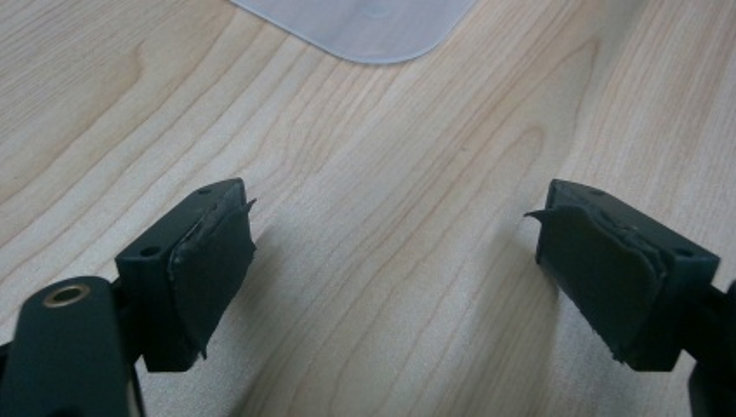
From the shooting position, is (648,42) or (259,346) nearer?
(259,346)

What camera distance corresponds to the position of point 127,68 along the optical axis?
5.07 inches

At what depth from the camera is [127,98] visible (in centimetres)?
12.3

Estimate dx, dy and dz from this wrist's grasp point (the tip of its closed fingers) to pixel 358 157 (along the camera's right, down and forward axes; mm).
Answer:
(-13, -18, 4)

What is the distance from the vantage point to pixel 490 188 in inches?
4.38

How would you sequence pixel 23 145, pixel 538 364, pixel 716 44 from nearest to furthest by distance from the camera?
pixel 538 364, pixel 23 145, pixel 716 44

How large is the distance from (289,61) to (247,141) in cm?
3.5

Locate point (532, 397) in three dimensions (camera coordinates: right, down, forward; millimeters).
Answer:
(39, 44, 88)

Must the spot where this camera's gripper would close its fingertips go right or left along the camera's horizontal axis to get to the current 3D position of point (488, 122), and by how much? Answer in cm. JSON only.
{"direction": "right", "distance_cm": 2.9}

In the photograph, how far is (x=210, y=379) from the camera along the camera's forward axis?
89 millimetres

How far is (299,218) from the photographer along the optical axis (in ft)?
0.350

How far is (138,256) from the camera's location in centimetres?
6.1

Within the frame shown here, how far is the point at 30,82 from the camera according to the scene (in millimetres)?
126

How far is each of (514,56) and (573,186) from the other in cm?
6.8

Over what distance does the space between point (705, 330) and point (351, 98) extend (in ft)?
0.342

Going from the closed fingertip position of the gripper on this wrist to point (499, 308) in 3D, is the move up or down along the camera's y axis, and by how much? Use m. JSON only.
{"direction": "down", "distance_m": 0.024}

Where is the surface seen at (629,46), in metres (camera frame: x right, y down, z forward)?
(0.095, -0.059, 0.136)

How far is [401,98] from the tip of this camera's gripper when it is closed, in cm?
4.1

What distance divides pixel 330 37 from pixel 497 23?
0.062 metres

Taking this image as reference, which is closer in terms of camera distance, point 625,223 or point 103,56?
point 625,223

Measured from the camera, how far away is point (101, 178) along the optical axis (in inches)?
4.37

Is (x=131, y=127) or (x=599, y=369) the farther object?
(x=131, y=127)

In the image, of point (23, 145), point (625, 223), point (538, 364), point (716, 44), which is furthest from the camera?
point (716, 44)

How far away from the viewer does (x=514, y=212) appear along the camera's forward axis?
10.8 centimetres

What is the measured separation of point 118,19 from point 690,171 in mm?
201

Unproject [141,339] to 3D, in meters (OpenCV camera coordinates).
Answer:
(-0.038, 0.022, 0.063)

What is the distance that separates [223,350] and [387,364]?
40mm
